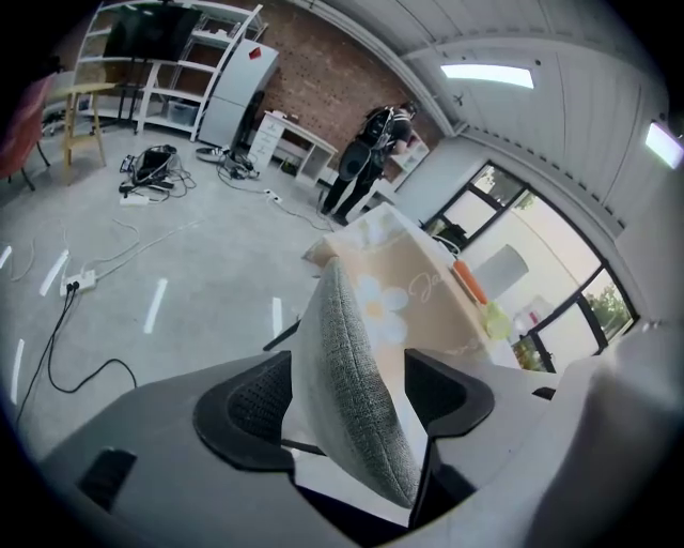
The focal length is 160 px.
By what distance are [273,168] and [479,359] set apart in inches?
116.59

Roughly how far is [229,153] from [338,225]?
1644mm

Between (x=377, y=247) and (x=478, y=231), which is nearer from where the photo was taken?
(x=377, y=247)

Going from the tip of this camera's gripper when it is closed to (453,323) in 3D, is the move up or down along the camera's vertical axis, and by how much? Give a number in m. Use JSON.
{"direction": "down", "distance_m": 0.050}

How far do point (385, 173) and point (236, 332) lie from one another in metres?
3.623

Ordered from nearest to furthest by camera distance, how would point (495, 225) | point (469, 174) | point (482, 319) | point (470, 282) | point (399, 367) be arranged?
1. point (399, 367)
2. point (482, 319)
3. point (470, 282)
4. point (495, 225)
5. point (469, 174)

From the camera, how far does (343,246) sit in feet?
1.266

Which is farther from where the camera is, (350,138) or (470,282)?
(350,138)

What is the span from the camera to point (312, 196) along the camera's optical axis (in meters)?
2.261

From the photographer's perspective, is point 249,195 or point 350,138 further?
point 350,138

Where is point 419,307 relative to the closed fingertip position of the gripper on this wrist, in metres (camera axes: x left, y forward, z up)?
(-0.155, 0.236, -0.024)

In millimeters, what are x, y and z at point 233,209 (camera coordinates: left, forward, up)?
(949, 1142, 537)

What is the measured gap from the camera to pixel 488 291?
18.78 inches

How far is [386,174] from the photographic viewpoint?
3.080 meters

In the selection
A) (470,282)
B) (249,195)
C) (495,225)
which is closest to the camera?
(470,282)

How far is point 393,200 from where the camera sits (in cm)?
331.6

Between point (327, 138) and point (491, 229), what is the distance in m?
3.222

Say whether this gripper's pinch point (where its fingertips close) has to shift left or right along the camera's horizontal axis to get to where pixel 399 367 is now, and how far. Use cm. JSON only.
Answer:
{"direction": "right", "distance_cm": 9.8}

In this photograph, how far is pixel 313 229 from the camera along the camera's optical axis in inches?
65.81

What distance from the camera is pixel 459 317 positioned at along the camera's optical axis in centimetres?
28.9

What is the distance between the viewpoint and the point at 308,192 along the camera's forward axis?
228.4 centimetres

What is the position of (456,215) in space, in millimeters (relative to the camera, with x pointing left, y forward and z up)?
(-2099, 2676, 1111)

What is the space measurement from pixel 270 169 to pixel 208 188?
125.5 centimetres

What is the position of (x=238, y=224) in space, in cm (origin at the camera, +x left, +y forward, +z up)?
(83.5, 108.8, 38.0)

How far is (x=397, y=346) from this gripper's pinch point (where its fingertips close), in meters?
0.257

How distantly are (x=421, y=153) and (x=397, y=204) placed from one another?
1.241m

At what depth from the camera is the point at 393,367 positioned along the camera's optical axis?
0.296 m
